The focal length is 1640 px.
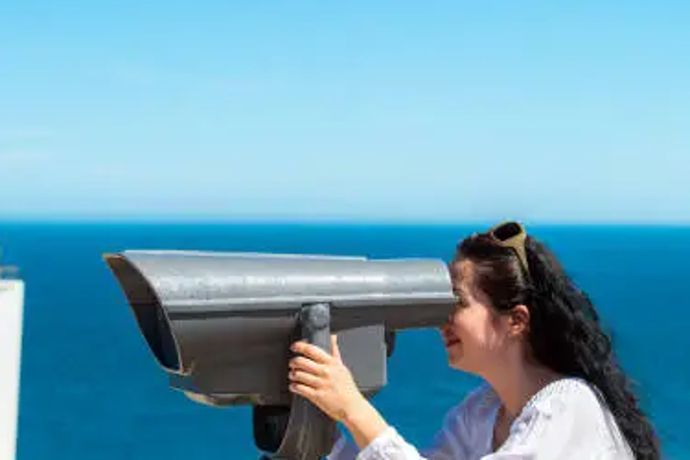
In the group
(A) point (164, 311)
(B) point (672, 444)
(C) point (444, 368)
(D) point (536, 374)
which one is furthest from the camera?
(C) point (444, 368)

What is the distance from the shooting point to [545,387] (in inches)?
90.4

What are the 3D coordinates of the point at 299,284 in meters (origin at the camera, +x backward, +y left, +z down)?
(-2.07, 0.06, 0.07)

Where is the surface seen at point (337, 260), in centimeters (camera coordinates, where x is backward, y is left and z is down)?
(-212, 1, 4)

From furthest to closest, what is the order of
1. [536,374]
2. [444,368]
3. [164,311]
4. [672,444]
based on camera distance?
[444,368] → [672,444] → [536,374] → [164,311]

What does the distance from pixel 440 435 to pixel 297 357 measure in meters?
0.51

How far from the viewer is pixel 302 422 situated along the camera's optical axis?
6.81ft

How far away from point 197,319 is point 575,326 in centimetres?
60

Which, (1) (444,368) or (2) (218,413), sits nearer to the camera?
(2) (218,413)

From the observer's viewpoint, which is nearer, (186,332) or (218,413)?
(186,332)

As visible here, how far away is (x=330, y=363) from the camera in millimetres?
2039

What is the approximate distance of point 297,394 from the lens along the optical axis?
206 centimetres

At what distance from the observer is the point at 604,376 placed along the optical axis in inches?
91.3

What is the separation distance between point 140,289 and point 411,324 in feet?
1.21

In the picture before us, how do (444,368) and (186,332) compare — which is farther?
(444,368)

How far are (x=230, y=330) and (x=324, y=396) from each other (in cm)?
14

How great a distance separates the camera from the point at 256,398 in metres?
2.10

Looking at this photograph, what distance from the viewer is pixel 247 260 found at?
2057 mm

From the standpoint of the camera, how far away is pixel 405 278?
7.06ft

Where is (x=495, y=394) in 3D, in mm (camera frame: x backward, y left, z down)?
(-2496, -230, 251)

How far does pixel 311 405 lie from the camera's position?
2067 millimetres

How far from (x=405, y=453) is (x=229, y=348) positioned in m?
0.27

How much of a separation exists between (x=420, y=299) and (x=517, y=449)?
0.24 m
